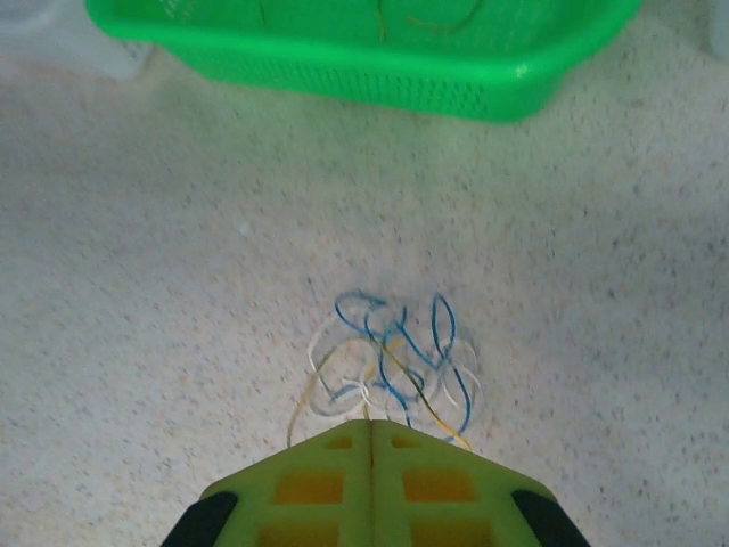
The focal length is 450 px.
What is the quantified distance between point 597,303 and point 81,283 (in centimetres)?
39.1

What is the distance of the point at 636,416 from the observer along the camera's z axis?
0.768ft

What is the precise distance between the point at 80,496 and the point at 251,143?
29.1 centimetres

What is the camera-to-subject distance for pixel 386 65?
9.05 inches

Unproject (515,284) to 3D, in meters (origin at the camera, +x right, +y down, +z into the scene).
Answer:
(0.091, 0.004, 0.272)

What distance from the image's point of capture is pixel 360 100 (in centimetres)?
33.1

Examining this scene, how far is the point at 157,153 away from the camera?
39.1cm

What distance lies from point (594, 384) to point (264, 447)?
0.20 m

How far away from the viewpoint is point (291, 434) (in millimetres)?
284

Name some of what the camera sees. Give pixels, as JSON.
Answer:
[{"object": "cables", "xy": [393, 354]}]

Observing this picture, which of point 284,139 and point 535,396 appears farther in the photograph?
point 284,139

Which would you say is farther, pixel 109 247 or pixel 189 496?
pixel 109 247

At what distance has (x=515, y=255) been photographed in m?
0.28

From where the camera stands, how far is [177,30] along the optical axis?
277mm

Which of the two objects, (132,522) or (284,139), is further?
(284,139)

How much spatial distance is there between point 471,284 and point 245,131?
227 millimetres

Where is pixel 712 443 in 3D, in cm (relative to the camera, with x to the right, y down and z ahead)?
(17.4, 8.3, 22.2)

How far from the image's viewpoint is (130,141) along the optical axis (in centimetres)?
40.5
